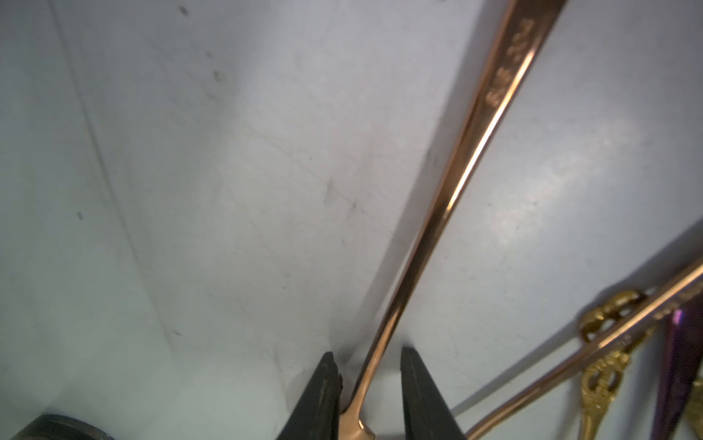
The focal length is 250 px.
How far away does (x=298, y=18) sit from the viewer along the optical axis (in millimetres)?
49

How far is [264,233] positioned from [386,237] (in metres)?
0.036

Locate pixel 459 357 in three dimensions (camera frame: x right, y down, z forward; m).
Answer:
(0.034, 0.046, 0.089)

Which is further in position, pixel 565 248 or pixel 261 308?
pixel 261 308

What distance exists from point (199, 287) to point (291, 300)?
0.033 metres

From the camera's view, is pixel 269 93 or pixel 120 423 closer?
pixel 269 93

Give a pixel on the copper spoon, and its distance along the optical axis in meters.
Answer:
(457, 182), 0.059 meters

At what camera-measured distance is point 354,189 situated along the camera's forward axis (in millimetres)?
64

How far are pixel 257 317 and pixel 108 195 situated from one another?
0.188ft

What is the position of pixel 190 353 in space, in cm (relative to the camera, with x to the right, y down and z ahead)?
(-7.4, 5.3, 10.5)

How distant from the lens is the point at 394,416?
0.366 ft

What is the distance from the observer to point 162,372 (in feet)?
0.379

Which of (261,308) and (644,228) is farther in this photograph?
(261,308)

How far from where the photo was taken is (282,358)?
3.96 inches

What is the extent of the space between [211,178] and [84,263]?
0.215 ft

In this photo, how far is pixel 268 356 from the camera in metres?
0.101

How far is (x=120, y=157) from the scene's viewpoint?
6.6cm

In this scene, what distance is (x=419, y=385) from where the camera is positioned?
71 millimetres
